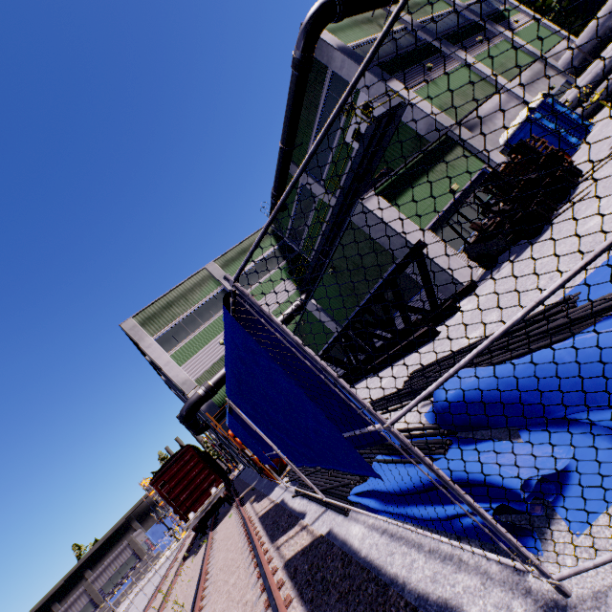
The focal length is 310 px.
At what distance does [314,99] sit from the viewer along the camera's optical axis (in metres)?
19.2

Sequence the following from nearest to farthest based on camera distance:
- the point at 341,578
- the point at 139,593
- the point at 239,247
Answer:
the point at 341,578, the point at 239,247, the point at 139,593

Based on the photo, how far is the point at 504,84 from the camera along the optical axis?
18891mm

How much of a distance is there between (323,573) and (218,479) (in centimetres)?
1838

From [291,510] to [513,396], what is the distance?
776cm

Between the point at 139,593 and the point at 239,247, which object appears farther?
the point at 139,593

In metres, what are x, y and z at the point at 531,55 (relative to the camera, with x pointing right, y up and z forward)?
(16.89, 18.76, 22.95)

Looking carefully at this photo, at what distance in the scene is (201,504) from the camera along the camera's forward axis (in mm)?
19422

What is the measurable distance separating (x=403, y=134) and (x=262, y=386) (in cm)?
1805

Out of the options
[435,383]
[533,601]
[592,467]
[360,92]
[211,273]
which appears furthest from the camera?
[211,273]

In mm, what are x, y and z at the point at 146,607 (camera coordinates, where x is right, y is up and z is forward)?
(-8610, -16314, 16547)

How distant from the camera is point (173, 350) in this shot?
23297mm

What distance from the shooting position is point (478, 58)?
20484 mm

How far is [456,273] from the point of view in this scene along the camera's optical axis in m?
10.8

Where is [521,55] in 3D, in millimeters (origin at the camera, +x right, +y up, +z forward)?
(15866, 18399, 22516)

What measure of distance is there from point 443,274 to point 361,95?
487 inches

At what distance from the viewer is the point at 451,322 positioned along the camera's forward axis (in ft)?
31.1

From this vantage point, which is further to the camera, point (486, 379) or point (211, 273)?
point (211, 273)

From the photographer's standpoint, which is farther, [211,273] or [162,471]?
[211,273]

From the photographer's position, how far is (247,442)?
31.2 ft

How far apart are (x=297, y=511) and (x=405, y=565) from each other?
5574mm

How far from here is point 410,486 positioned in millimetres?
3783

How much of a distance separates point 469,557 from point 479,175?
16.0 metres
